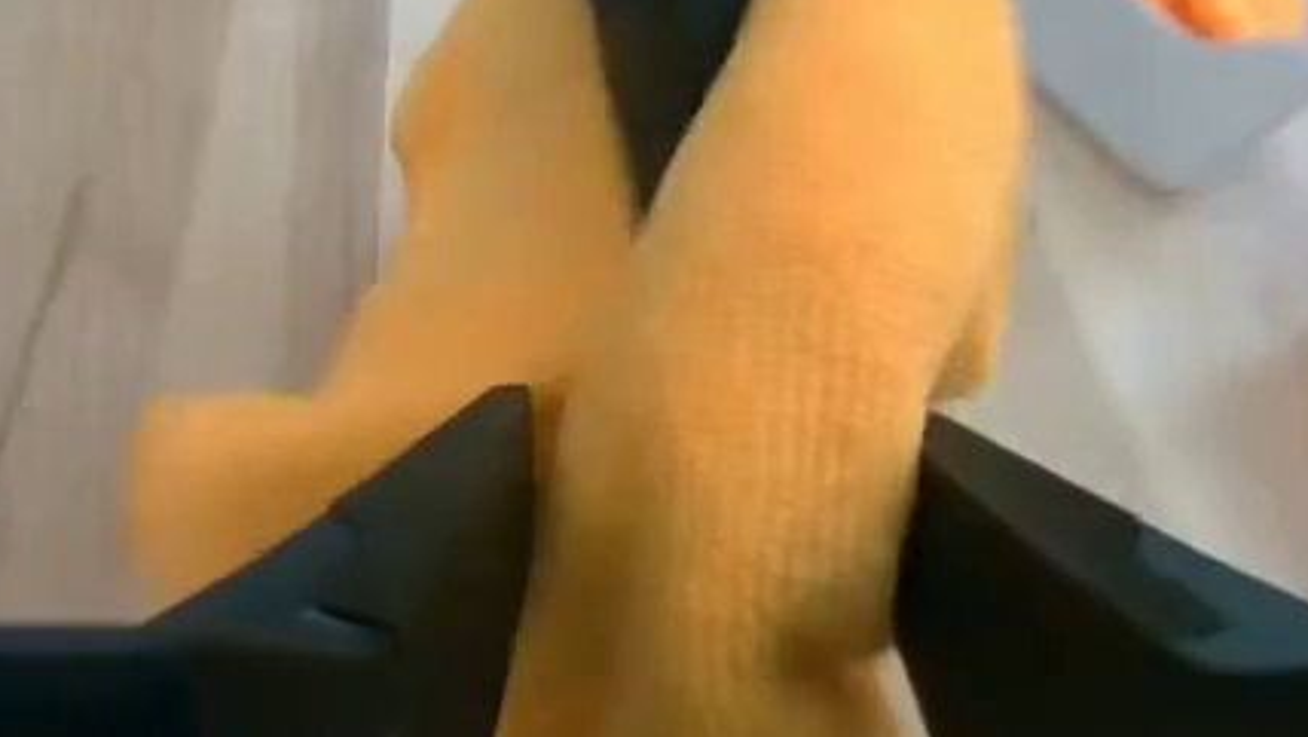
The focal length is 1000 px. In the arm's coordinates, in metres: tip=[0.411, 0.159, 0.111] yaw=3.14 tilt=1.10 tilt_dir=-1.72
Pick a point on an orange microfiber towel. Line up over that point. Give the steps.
Orange microfiber towel: pixel (738, 334)
Spot straight below the gripper: (706, 421)
Offset right in the image ≈ -0.006 m (measured in the arm's xy plane; from this camera angle, the point appears right of the landing spot)
Offset up in the image ≈ -0.006 m (measured in the arm's xy plane; from this camera angle, the point appears above the landing spot)
Image right, in the arm's axes = (cos(yaw), sin(yaw)) = (cos(3.14), sin(3.14)) = (-1.000, 0.002)
Image up, in the arm's axes = (-sin(yaw), cos(yaw)) = (-0.002, -1.000)
Move = offset right * image right + offset up * image up = -0.006 * (-1.000, 0.002) + (-0.006) * (-0.002, -1.000) = (0.006, 0.006) m
New position = tip + move = (0.411, 0.159) + (0.006, 0.006) = (0.417, 0.165) m
Length of the move = sqrt(0.006^2 + 0.006^2) = 0.008 m
Lined up already (within 0.02 m)? 0.008 < 0.02, so yes
